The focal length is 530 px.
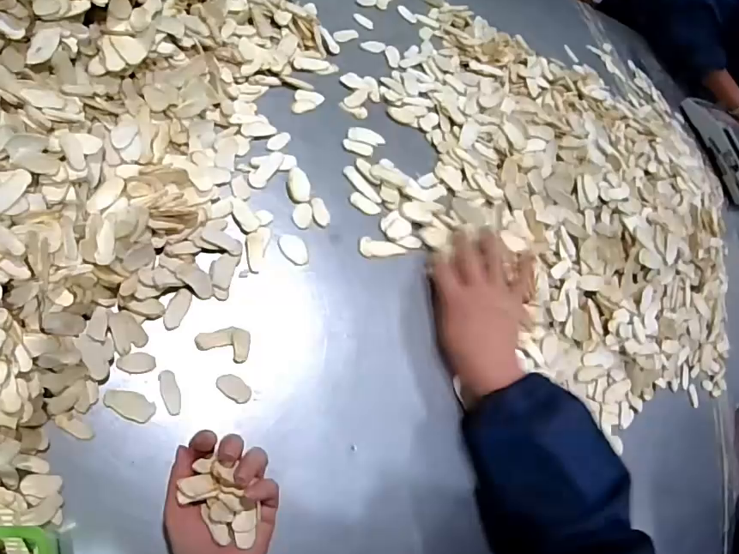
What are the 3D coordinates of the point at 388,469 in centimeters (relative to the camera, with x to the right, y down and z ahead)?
(2.0, 17.2, 45.6)

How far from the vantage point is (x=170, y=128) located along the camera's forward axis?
48.0cm

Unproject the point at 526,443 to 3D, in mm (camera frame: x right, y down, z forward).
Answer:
(134, 129, 409)

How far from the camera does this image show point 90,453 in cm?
36.9

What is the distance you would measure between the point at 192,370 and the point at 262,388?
0.063m

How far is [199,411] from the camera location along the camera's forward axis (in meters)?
0.416

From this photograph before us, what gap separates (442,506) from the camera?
0.458 metres

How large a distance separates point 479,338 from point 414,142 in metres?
0.260

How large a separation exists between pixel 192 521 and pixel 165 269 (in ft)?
0.721

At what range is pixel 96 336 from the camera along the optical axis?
0.396m

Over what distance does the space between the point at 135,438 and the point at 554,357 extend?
44.0cm

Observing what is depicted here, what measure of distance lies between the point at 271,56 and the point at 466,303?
35.7cm

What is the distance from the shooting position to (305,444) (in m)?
0.443

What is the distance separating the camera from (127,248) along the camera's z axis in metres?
0.421

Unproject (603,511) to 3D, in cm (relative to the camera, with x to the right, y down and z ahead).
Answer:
(20.9, 18.2, 38.7)

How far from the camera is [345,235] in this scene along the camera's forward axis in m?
0.527

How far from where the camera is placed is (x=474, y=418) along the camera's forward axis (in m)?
0.485
